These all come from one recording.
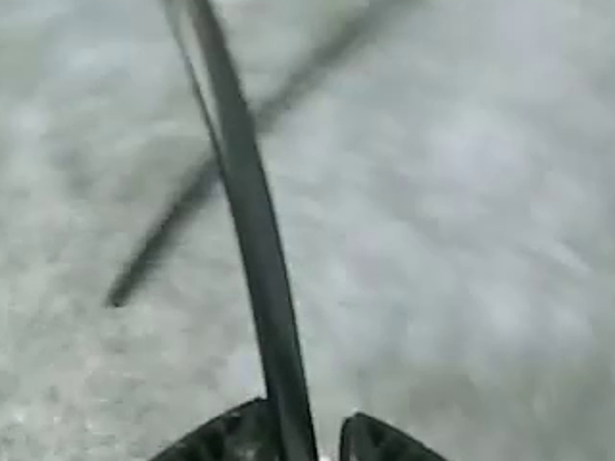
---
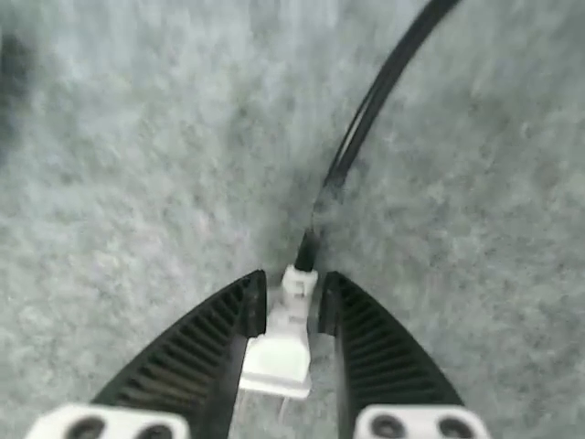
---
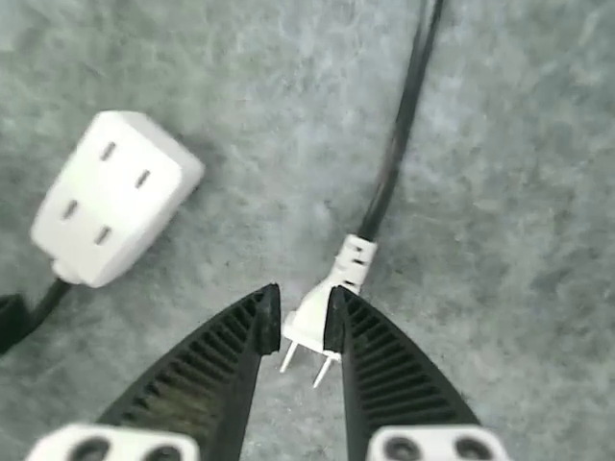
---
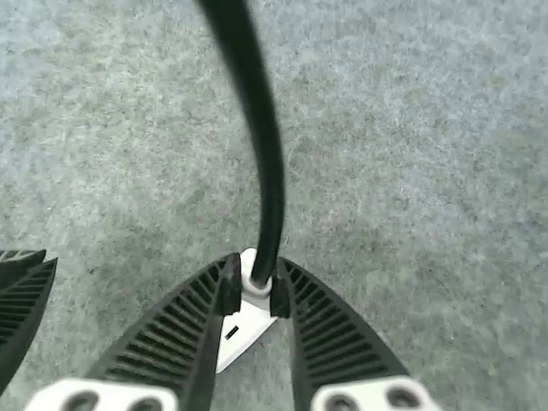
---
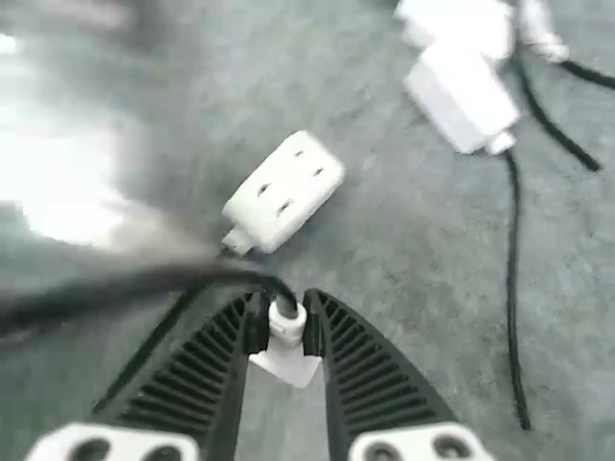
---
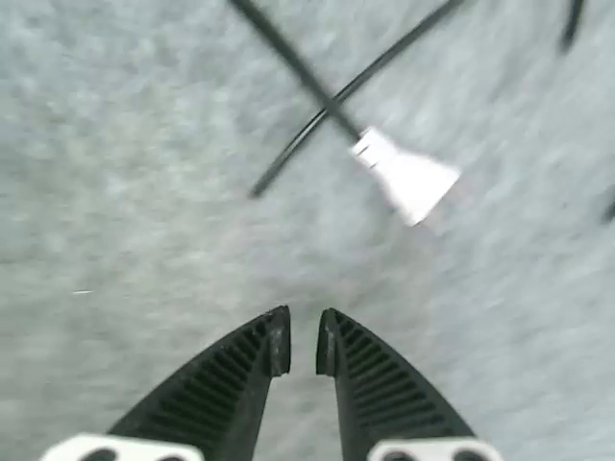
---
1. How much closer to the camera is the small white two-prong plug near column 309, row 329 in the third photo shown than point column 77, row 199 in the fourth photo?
5.8 cm
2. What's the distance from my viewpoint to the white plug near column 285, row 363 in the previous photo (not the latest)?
13.1 cm
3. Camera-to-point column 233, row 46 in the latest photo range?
13.9 cm
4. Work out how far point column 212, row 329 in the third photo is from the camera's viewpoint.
10.7 cm
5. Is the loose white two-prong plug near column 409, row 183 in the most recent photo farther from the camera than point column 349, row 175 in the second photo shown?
yes
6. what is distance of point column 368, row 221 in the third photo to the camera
14.3 cm
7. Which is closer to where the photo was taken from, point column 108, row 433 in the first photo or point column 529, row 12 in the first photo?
point column 529, row 12 in the first photo
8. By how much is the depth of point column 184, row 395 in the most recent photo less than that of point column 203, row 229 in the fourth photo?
10.4 cm
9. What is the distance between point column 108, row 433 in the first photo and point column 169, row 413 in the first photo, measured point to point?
1.3 cm
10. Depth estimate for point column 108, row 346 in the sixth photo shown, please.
17.2 cm
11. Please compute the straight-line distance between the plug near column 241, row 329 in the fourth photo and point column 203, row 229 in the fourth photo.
5.5 cm
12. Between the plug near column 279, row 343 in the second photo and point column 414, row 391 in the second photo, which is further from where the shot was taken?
the plug near column 279, row 343 in the second photo
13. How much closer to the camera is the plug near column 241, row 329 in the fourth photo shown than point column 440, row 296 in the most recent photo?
5.3 cm
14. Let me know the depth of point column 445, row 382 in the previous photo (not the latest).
19.7 cm
